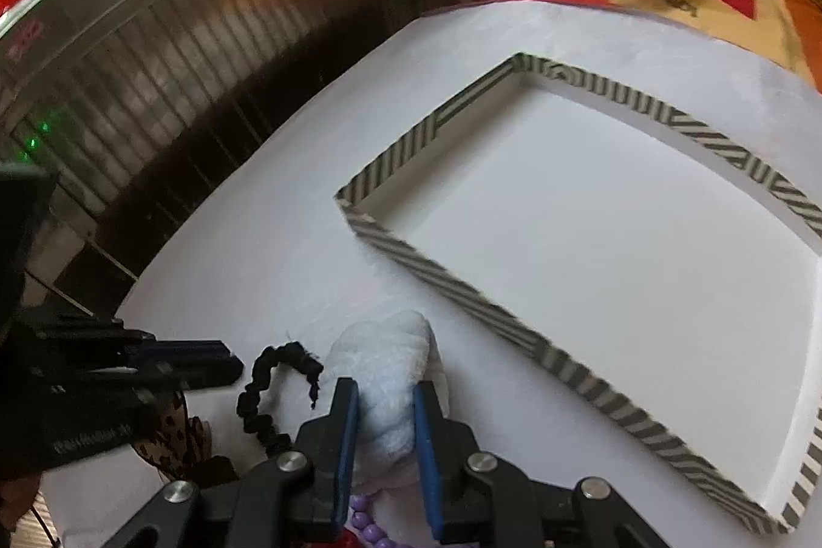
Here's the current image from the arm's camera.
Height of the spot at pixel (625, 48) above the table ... 3.5 cm.
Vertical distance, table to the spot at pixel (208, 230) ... 0.0 cm.
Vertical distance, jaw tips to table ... 6.0 cm.
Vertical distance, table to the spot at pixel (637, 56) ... 3.3 cm.
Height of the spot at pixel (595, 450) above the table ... 0.0 cm.
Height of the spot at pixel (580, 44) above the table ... 2.9 cm.
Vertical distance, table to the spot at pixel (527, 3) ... 4.9 cm.
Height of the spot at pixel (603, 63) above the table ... 2.3 cm.
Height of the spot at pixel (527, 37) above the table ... 2.5 cm.
